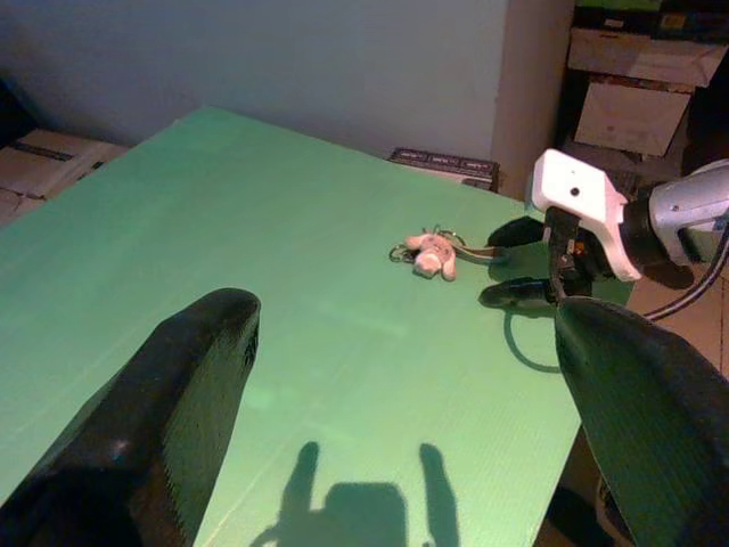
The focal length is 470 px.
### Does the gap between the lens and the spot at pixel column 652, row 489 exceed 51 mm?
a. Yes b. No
a

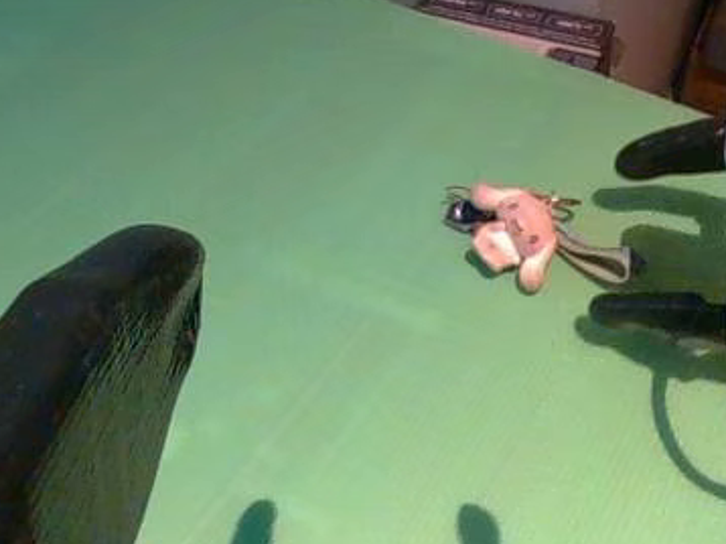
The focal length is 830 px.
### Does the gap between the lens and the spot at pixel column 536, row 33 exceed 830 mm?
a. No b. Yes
a

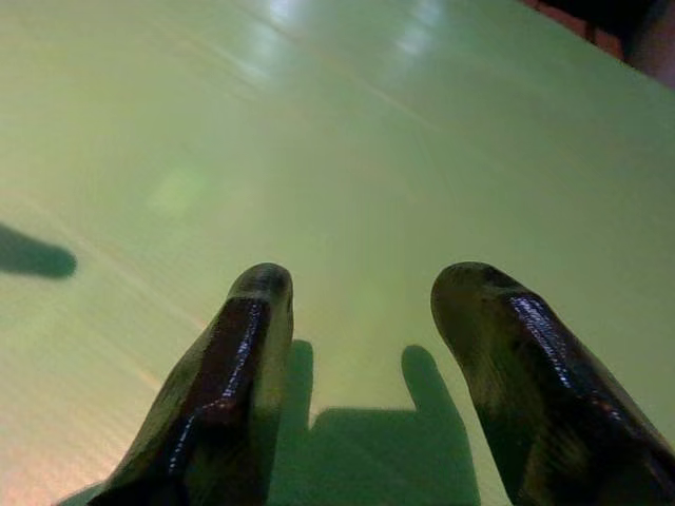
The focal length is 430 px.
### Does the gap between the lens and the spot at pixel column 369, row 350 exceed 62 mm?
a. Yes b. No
a

